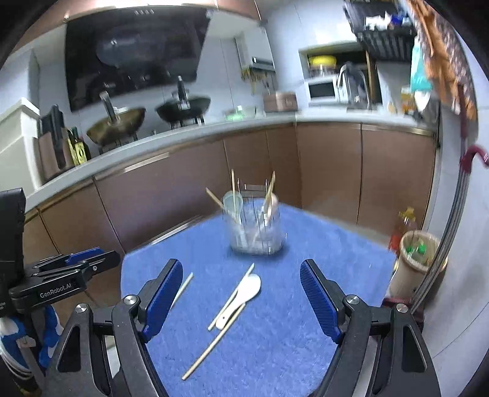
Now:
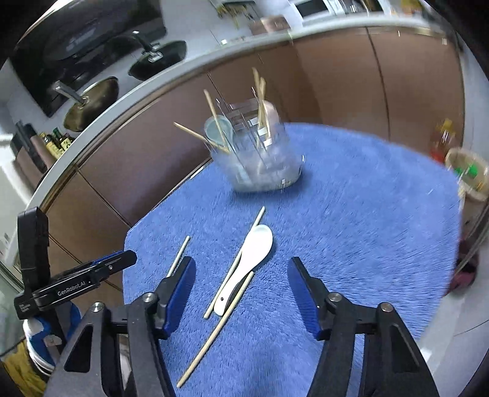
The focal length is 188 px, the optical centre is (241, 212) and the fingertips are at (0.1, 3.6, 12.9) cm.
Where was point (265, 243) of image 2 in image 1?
[256, 286]
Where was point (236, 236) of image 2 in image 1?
[232, 280]
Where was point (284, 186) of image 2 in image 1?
[269, 253]
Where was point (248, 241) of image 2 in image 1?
[242, 283]
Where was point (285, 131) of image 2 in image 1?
[279, 216]
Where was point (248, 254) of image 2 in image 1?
[242, 292]
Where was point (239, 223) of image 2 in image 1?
[234, 272]
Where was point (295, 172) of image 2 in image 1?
[278, 244]
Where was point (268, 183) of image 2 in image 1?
[259, 248]
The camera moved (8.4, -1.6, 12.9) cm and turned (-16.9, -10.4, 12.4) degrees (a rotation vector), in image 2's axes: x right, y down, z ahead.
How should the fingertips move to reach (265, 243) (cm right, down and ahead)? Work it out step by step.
In image 1: (256, 286)
Lens distortion: small
Without the rotation = (256, 286) rotated by (16.9, 10.4, -12.4) degrees = (299, 221)
Parallax in x = 299 − 265 = 34 px
Pixels from centre = 299 − 241 = 58 px
Depth = (focal length × move right − pixels from centre × move ahead) / parallax = (188 × 8.4 − 58 × 12.9) / 34 = (1579.2 − 748.2) / 34 = 831 / 34 = 24.4 cm
Right of the camera = (x − centre x) × depth / focal length = (265 − 241) × 24.4 / 188 = 3.1 cm
Down from the camera = (y − centre y) × depth / focal length = (243 − 212) × 24.4 / 188 = 4.0 cm
Offset = (right, down, depth) − fingertips = (3.1, 4.0, 24.4) − (0.1, 3.6, 12.9) = (3.0, 0.4, 11.5) cm
Would the fingertips close on that exact spot? no
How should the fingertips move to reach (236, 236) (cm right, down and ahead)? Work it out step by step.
In image 1: (232, 280)
Lens distortion: small
Without the rotation = (232, 280) rotated by (16.9, 10.4, -12.4) degrees = (274, 219)
Parallax in x = 274 − 236 = 38 px
Pixels from centre = 274 − 241 = 33 px
Depth = (focal length × move right − pixels from centre × move ahead) / parallax = (188 × 8.4 − 33 × 12.9) / 38 = (1579.2 − 425.7) / 38 = 1153.5 / 38 = 30.4 cm
Right of the camera = (x − centre x) × depth / focal length = (236 − 241) × 30.4 / 188 = -0.8 cm
Down from the camera = (y − centre y) × depth / focal length = (236 − 212) × 30.4 / 188 = 3.9 cm
Offset = (right, down, depth) − fingertips = (-0.8, 3.9, 30.4) − (0.1, 3.6, 12.9) = (-0.9, 0.3, 17.5) cm
Would the fingertips close on that exact spot? no
